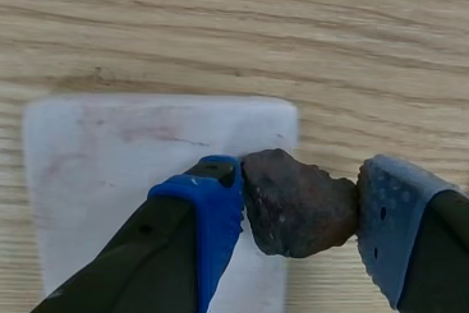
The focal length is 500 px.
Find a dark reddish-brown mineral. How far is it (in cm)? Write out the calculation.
Location: (303, 211)
Edges: (246, 203), (357, 203)
Apparent size = 357 − 246 = 111 px
Actual size ≈ 2.9 cm
Distance from the camera = focal length × actual size / apparent size = 500 × 2.9 / 111 = 13.1 cm
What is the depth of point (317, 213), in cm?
12.9
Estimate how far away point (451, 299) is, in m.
0.098
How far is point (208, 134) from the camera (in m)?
0.121
